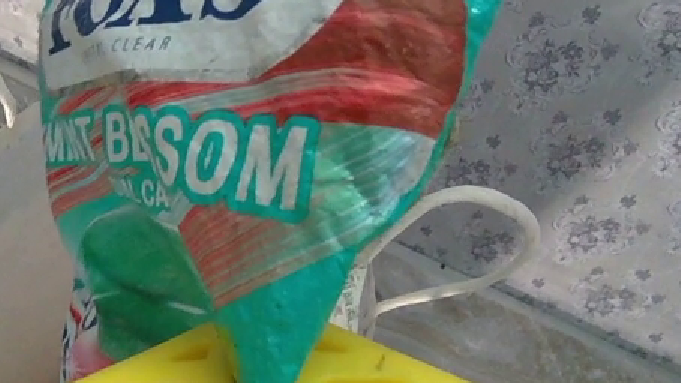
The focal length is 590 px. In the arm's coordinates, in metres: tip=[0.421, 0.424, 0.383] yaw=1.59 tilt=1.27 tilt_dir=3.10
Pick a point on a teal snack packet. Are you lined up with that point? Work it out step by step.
Teal snack packet: pixel (267, 111)
Where the gripper would land if lowered straight down: (260, 348)
Gap right in the image ≈ -0.007 m
Gap up in the image ≈ 0.010 m
Image right, in the arm's axes = (cos(yaw), sin(yaw)) = (cos(1.59), sin(1.59)) = (-0.019, 1.000)
Image up, in the arm's axes = (-sin(yaw), cos(yaw)) = (-1.000, -0.019)
Move = gap right · image right + gap up · image up = -0.007 · (-0.019, 1.000) + 0.010 · (-1.000, -0.019) = (-0.010, -0.007) m
New position = tip + move = (0.421, 0.424) + (-0.010, -0.007) = (0.411, 0.417) m
Length of the move = √((-0.010)² + (-0.007)²) = 0.012 m
Lined up (within 0.02 m)? 0.012 < 0.02, so yes
